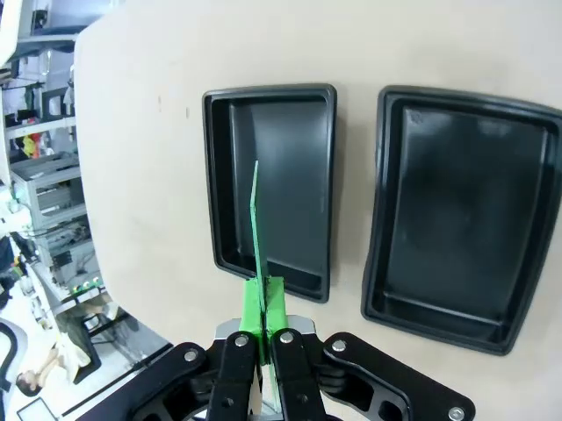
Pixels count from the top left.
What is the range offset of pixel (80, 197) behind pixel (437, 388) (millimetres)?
Approx. 2072 mm
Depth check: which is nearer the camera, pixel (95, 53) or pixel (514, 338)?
Pixel (514, 338)
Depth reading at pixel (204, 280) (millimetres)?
Approx. 420 mm
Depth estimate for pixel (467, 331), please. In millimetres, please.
Approx. 222 mm
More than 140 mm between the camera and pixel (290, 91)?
Yes
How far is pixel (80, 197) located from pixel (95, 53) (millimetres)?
Approx. 2141 mm
